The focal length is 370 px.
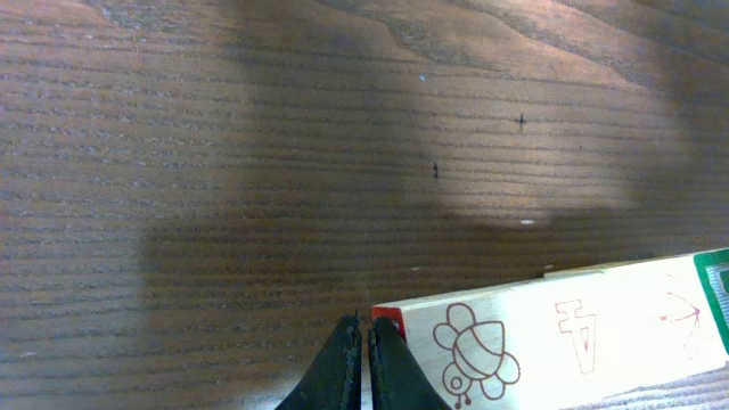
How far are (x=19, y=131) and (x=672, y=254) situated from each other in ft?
0.714

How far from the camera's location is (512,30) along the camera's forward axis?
0.130 metres

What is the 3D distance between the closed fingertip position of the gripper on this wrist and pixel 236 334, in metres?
0.035

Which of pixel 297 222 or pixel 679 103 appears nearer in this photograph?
pixel 297 222

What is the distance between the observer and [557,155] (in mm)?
133

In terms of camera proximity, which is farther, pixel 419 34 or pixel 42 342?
pixel 419 34

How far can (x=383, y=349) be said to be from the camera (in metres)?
0.074

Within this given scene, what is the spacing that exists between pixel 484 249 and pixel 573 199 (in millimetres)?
41

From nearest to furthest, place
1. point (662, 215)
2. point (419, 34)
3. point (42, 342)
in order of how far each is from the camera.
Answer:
point (42, 342), point (419, 34), point (662, 215)

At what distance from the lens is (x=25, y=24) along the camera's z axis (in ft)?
0.297

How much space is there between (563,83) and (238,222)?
0.123 metres

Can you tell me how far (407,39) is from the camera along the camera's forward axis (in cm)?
11.9

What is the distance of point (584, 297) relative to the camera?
0.095 metres

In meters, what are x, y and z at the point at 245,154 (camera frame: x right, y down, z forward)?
(-0.034, -0.014, 0.103)

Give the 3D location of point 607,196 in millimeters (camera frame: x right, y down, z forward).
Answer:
(90, -3, 138)

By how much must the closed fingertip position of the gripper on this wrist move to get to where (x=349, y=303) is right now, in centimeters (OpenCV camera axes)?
(-0.5, -0.5, 1.4)

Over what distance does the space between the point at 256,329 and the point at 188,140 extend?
55 mm

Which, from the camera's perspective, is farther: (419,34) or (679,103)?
(679,103)

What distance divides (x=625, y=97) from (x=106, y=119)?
17.7 cm

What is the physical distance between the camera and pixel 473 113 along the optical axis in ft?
0.407

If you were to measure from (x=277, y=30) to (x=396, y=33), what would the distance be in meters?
0.037

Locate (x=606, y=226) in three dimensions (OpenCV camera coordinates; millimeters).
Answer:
(90, 8, 138)

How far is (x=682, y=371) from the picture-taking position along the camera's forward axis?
3.85 inches

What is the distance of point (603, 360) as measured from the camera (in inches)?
3.66

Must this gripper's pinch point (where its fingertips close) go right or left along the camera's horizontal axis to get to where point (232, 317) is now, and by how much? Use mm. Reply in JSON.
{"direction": "left", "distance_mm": 36}

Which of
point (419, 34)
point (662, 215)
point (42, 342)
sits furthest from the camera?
point (662, 215)

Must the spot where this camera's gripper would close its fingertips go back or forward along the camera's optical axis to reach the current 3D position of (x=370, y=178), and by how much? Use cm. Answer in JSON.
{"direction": "forward", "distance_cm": 1.8}
